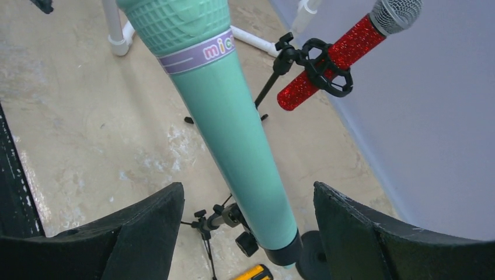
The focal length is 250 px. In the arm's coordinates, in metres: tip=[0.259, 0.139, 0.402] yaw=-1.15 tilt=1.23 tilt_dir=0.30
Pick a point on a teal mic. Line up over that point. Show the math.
Teal mic: at (233, 128)
Where the gripper would land: (248, 188)
Error right in the image ≈ -0.019 m
Error up in the image ≈ 0.022 m
Image right, in the arm's axes = (cos(yaw), sin(yaw)) = (cos(-1.15), sin(-1.15)) = (0.408, -0.913)
Image up, in the arm's axes = (-sin(yaw), cos(yaw)) = (0.913, 0.408)
Move = error right · image right + error up · image up = -0.019 · (0.408, -0.913) + 0.022 · (0.913, 0.408) = (0.012, 0.026) m
Target = tip + move = (0.259, 0.139) + (0.012, 0.026) = (0.271, 0.165) m
Distance to move = √(0.012² + 0.026²) = 0.029 m
Lined up before moving (within 0.02 m)? 0.029 ≥ 0.02, so no
